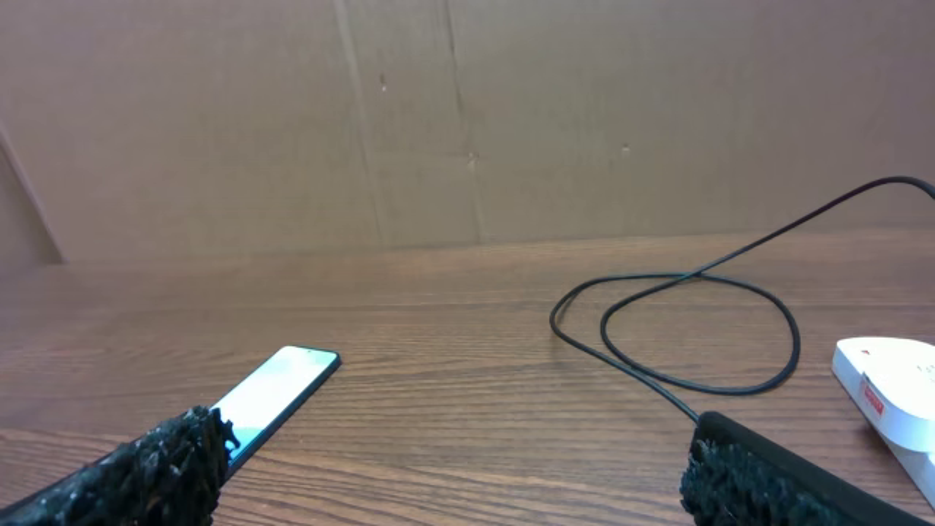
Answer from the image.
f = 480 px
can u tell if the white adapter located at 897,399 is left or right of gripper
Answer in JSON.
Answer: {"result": "right"}
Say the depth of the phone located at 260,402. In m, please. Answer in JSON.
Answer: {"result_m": 0.404}
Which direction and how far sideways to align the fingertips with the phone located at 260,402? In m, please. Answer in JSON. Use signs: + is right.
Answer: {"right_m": -0.175}
